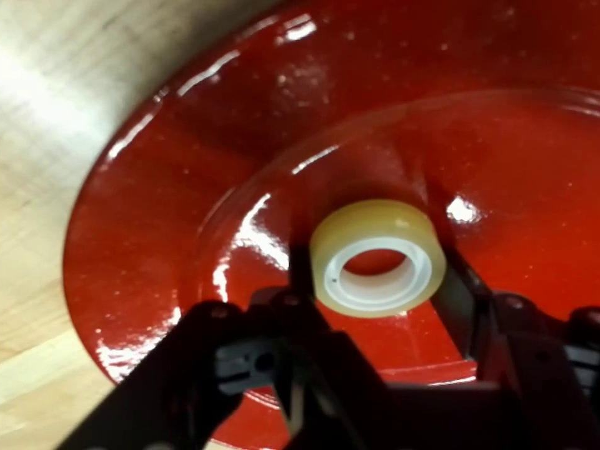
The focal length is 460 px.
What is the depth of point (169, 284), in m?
0.168
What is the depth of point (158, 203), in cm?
14.2
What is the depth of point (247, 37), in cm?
10.9
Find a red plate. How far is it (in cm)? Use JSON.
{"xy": [135, 230], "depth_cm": 14.9}
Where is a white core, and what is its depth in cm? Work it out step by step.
Location: (343, 287)
Edge pixels: (324, 279), (431, 267)
Apparent size = √((431 - 324)² + (279 - 267)²) = 108 px
Real size ≈ 3.6 cm
Depth = focal length · real size / apparent size = 460 · 3.6 / 108 = 15.3 cm
